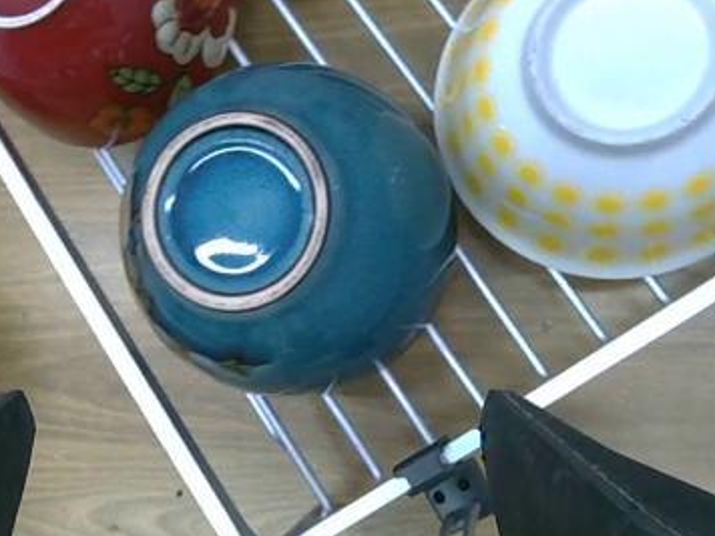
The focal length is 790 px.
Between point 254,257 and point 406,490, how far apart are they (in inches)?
3.81

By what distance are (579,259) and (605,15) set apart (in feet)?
0.259

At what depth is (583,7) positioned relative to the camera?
23.8 centimetres

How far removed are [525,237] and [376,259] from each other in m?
0.059

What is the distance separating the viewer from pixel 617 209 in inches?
9.63

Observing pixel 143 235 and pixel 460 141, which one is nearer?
pixel 143 235

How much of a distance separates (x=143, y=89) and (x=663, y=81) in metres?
0.178

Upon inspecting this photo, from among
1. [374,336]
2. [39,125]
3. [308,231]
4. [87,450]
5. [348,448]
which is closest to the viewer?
[308,231]

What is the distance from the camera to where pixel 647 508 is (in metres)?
0.089

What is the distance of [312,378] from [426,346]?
0.084 m

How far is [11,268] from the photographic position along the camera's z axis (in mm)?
385

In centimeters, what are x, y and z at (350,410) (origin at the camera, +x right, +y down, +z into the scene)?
(-0.3, 6.2, 34.3)

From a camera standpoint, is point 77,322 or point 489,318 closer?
point 489,318

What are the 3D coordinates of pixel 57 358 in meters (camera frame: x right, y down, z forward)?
(-0.149, 0.045, 0.377)

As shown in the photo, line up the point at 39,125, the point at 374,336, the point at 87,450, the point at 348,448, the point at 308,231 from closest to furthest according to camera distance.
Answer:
the point at 308,231 → the point at 374,336 → the point at 39,125 → the point at 348,448 → the point at 87,450

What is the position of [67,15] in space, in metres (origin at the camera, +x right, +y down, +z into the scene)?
(-0.099, -0.086, 0.265)

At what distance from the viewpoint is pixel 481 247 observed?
335mm

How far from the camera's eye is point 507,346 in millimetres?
331

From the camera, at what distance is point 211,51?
1.009 feet

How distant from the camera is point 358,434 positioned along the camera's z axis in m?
0.317

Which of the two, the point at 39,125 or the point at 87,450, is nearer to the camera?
the point at 39,125

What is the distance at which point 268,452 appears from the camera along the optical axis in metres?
0.351

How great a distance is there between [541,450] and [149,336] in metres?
0.282
